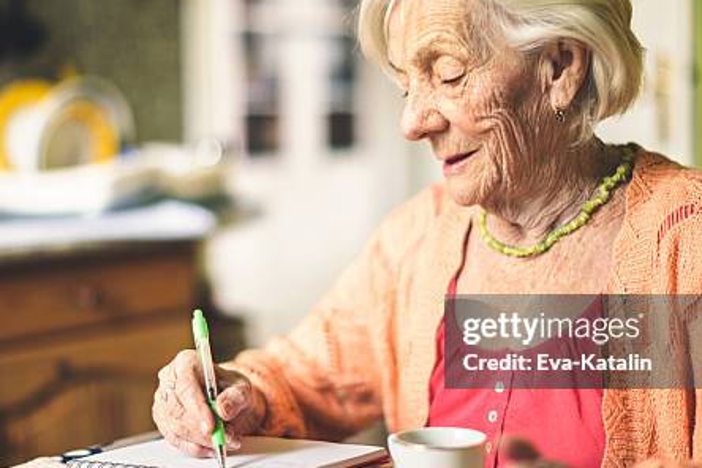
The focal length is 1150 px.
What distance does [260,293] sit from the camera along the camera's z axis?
425 cm

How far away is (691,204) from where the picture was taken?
1.36 m

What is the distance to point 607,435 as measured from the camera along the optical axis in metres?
1.35

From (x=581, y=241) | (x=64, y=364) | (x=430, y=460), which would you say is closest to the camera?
(x=430, y=460)

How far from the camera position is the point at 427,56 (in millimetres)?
1466

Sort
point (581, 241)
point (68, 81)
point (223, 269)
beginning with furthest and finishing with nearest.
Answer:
point (223, 269) → point (68, 81) → point (581, 241)

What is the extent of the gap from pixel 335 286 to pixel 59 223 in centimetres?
114

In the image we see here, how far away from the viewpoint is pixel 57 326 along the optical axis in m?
2.50

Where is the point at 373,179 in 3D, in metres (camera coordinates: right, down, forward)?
(0.09, -0.21, 4.48)

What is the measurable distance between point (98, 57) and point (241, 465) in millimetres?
2186

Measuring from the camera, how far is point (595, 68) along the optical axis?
4.81 feet

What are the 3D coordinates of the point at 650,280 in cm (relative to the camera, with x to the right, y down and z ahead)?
(36, 6, 137)

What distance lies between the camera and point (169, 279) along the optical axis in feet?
8.89

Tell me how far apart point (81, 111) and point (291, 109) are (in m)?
1.50

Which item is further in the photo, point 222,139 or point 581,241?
point 222,139

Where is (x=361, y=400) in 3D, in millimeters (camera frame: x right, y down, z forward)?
(15, 238, 1644)

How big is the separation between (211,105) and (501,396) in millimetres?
2564

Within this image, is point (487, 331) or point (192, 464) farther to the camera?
point (487, 331)

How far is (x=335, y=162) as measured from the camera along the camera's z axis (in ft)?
14.4

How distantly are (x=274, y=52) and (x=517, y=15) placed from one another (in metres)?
2.84

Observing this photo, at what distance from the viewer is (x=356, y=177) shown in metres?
4.47

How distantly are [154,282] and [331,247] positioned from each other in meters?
1.82
